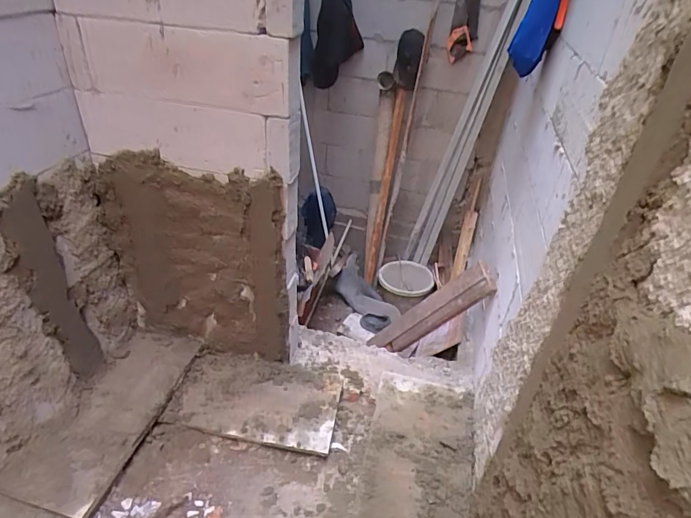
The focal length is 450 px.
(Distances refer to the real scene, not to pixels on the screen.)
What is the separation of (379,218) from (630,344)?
172.1 centimetres

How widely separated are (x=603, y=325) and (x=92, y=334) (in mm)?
1597

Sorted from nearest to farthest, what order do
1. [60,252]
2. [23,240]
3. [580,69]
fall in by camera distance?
1. [580,69]
2. [23,240]
3. [60,252]

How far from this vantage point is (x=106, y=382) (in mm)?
1606

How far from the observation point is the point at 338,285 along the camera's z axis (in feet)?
8.008

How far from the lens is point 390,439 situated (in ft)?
4.833

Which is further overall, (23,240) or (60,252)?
(60,252)

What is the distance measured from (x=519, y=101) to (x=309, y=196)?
1202 mm

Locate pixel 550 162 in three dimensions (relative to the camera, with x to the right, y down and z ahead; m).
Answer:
(0.573, -0.270, 1.257)

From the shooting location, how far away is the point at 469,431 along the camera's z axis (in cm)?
152.1

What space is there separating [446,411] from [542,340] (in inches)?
26.72

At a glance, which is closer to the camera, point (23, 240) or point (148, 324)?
point (23, 240)

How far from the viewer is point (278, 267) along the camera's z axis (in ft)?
4.858

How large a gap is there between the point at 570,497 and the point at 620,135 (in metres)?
0.607

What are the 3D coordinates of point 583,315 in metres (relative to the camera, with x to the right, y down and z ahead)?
(0.412, 0.098, 0.780)

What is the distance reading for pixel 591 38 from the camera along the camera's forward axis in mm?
1028

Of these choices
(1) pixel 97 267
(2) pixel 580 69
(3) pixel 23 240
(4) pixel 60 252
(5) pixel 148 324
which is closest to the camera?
(2) pixel 580 69

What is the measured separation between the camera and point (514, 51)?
4.358ft

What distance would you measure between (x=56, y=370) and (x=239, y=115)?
1025mm

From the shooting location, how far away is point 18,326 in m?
1.304

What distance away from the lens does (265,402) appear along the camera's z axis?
1625mm

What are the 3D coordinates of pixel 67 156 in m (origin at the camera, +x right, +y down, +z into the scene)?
(-0.828, -0.304, 1.340)
